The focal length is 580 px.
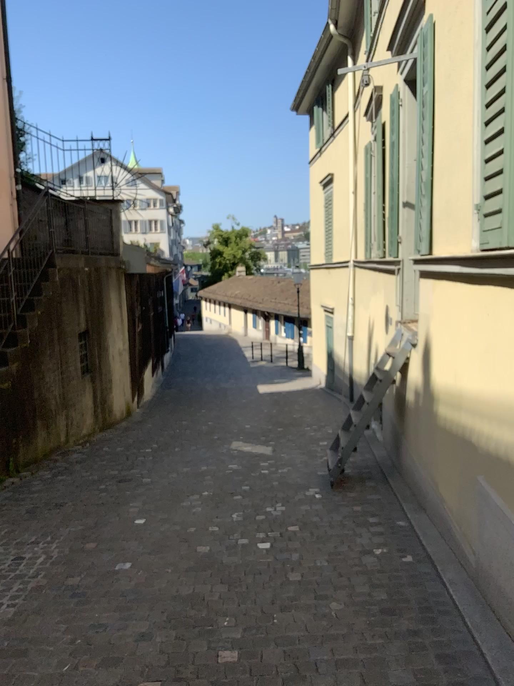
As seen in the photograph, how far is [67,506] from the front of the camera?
16.4 ft

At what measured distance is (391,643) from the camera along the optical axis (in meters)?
2.60

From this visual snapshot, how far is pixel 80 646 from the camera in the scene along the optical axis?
8.97ft

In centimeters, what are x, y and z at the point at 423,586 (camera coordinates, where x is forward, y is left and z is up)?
(315, -90, -134)

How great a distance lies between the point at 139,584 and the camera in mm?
3363

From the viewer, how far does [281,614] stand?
116 inches

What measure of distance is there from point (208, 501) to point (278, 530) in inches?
39.2

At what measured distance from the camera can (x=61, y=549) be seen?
3.98m

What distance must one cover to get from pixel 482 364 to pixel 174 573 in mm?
2163

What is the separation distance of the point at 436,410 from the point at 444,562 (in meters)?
1.01

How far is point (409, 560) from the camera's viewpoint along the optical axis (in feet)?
11.5

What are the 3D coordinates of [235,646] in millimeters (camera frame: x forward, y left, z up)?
(2654, 103, -1402)

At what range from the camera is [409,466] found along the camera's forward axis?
15.5 feet

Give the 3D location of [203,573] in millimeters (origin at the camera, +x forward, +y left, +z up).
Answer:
(3469, 329, -1398)

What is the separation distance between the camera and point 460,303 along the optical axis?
3279 millimetres
